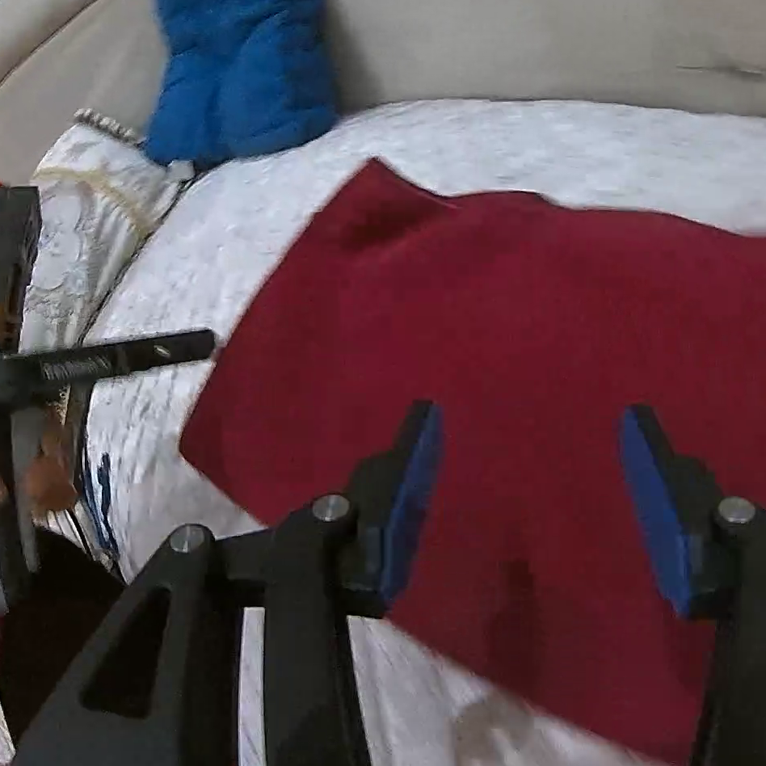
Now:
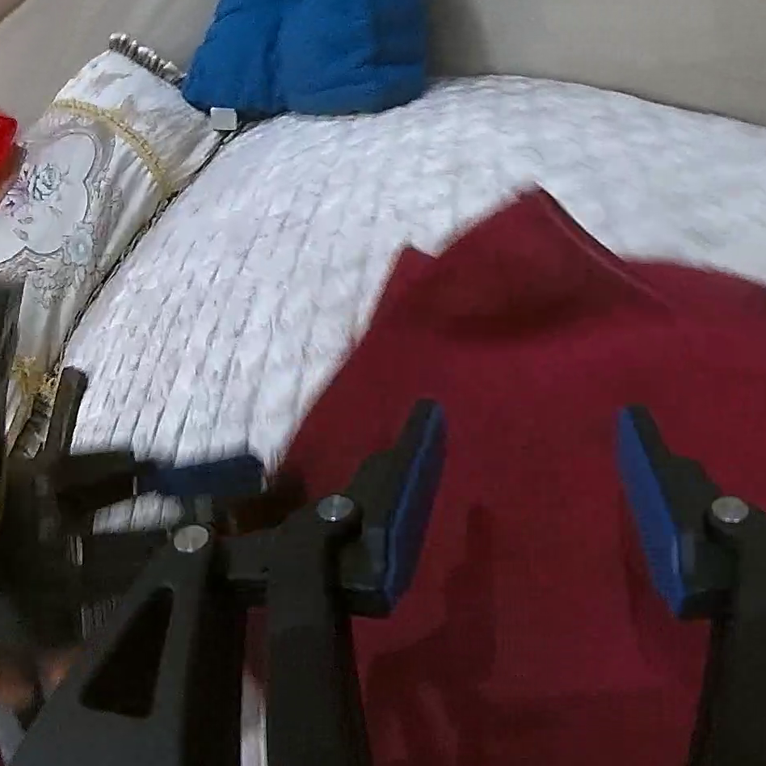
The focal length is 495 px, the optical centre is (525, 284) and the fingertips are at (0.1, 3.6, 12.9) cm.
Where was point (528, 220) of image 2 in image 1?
[365, 175]
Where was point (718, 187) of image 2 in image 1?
[523, 145]
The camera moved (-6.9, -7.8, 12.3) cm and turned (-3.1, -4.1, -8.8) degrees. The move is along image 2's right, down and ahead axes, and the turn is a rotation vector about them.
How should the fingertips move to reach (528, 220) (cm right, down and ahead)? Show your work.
In image 1: (365, 175)
Lens distortion: too large to triangulate
Estimated depth ≈ 18.5 cm
Right of the camera = (x - centre x) · depth / focal length = (528 - 525) · 18.5 / 495 = 0.1 cm
Down from the camera = (y - centre y) · depth / focal length = (220 - 284) · 18.5 / 495 = -2.4 cm
From the fingertips = (right, down, depth) - fingertips = (0.1, -2.4, 18.5) - (0.1, 3.6, 12.9) = (0.0, -6.0, 5.6) cm
Is that point where the fingertips would close? no
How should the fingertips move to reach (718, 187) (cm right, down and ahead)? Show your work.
In image 1: (523, 145)
Lens distortion: too large to triangulate
Estimated depth ≈ 28.0 cm
Right of the camera ≈ 11.7 cm
Down from the camera ≈ -5.9 cm
From the fingertips = (right, down, depth) - fingertips = (11.7, -5.9, 28.0) - (0.1, 3.6, 12.9) = (11.6, -9.5, 15.1) cm
Is that point where the fingertips would close? no
